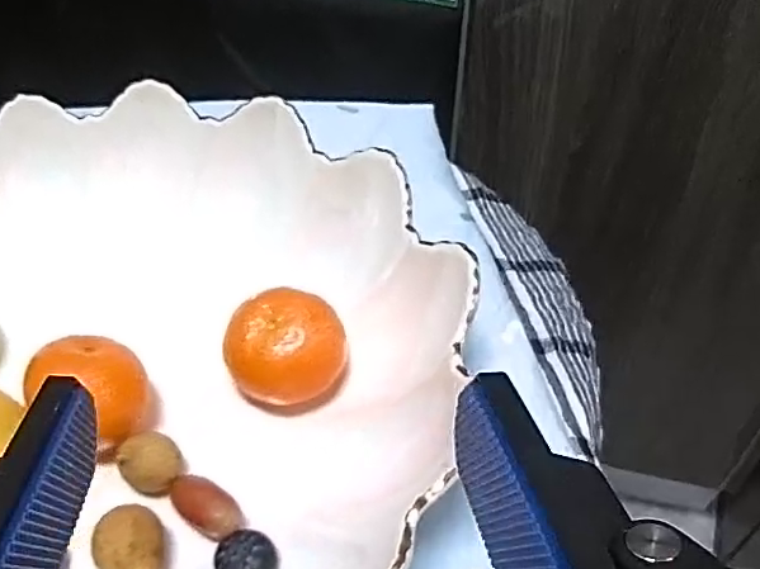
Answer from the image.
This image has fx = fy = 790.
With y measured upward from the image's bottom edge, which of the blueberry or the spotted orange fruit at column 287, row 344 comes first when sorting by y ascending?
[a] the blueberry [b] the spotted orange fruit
[a] the blueberry
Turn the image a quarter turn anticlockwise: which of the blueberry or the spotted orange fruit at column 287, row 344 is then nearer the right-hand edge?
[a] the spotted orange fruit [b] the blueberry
[b] the blueberry
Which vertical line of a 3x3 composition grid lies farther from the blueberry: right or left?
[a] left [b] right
[b] right
